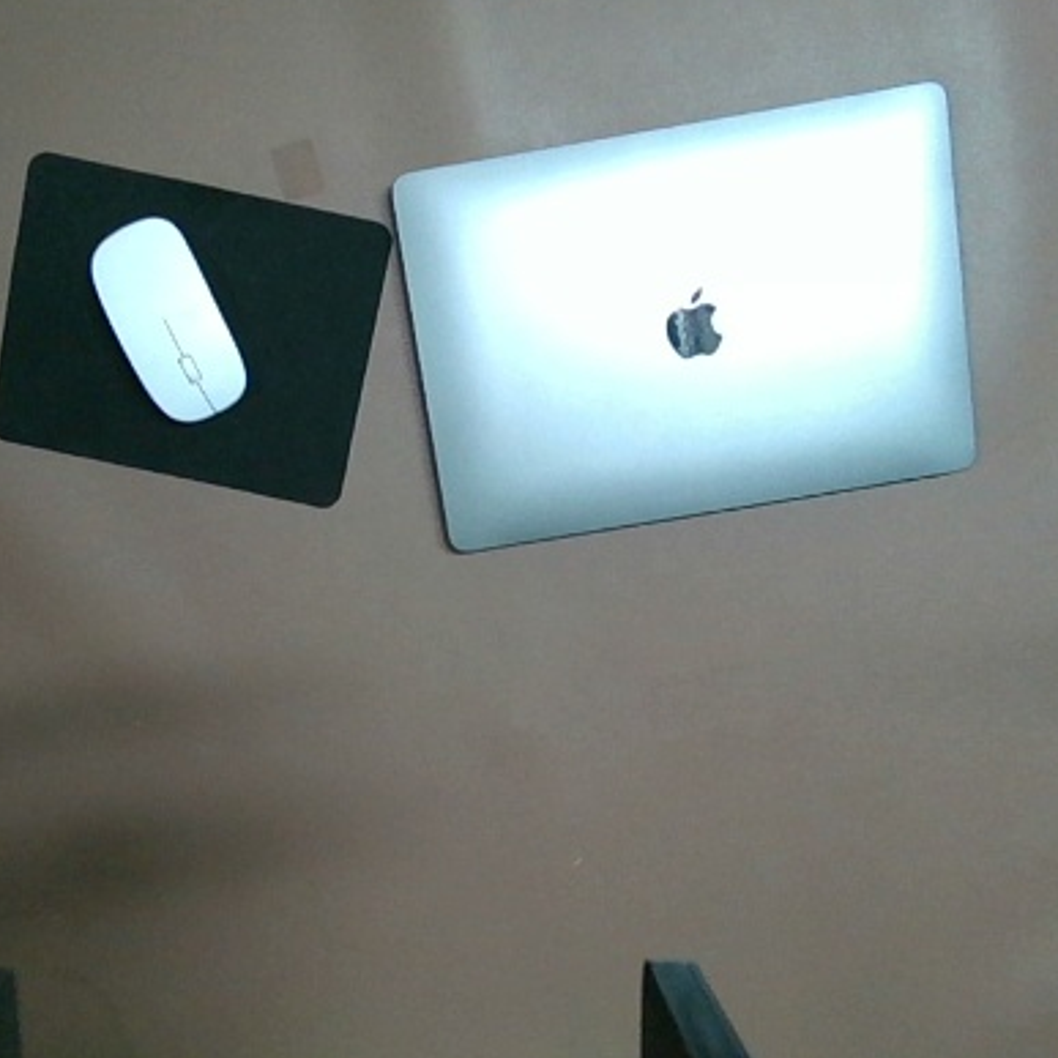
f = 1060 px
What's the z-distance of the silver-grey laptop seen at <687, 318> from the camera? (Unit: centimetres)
58.7 cm
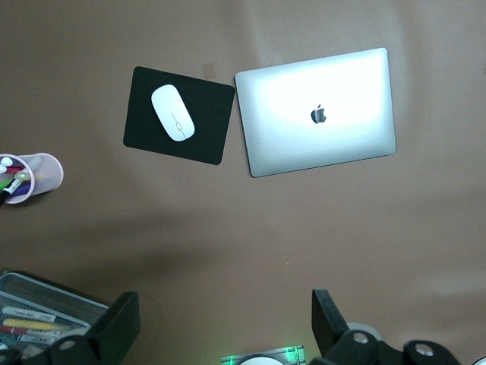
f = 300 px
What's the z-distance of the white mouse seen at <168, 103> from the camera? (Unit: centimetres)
57.4 cm
